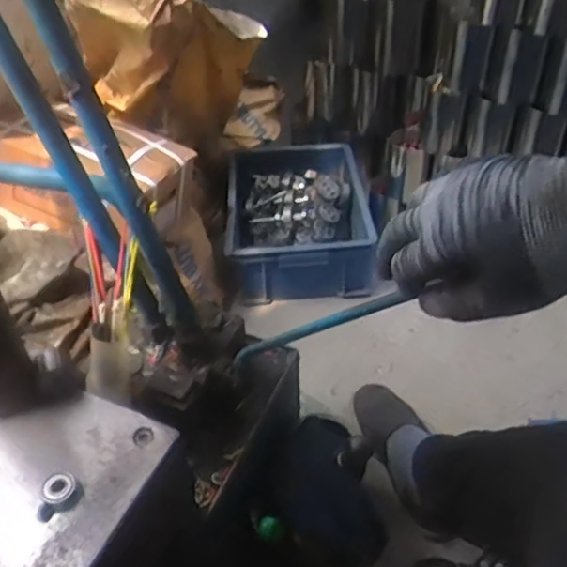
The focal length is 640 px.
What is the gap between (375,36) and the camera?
4.303 ft

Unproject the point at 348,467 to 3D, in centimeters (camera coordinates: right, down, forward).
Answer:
(8.0, 22.8, 79.7)

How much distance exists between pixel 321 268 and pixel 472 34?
495 millimetres

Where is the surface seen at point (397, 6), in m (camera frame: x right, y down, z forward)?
(0.219, -0.535, 1.235)

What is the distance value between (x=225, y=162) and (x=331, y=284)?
35.9 cm

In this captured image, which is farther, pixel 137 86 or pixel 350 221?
pixel 350 221

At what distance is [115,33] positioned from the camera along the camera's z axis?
1134 mm

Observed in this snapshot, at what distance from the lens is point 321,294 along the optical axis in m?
1.306

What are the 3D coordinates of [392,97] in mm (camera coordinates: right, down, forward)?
(233, -398, 1369)

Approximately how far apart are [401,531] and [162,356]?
1.527 feet

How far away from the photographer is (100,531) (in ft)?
1.741

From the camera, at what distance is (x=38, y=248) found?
0.862 m

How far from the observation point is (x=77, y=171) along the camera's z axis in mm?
635

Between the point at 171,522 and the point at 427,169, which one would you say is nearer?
the point at 171,522

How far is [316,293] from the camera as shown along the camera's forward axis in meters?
1.309

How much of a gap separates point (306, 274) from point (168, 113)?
16.46 inches

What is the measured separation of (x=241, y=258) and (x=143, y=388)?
0.560 metres

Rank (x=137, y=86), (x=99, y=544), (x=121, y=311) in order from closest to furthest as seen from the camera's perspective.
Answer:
(x=99, y=544) < (x=121, y=311) < (x=137, y=86)

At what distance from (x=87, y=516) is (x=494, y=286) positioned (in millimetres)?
386

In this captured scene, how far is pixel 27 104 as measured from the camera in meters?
0.584

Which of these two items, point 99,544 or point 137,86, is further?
point 137,86

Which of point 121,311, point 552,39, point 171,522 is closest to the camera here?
point 121,311

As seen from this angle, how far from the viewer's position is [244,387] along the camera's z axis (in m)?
0.832
